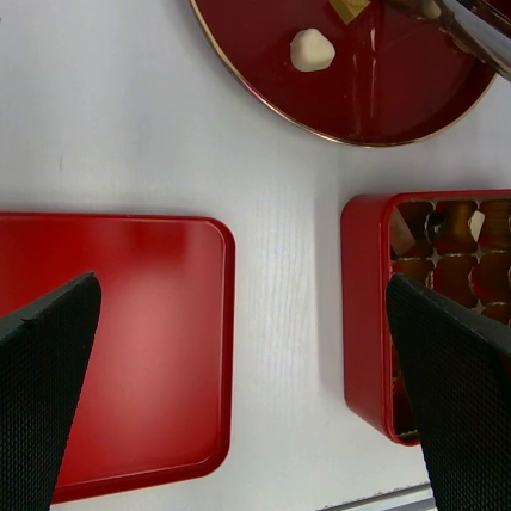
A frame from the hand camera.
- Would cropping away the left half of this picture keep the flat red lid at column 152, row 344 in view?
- no
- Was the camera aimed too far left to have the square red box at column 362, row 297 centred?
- yes
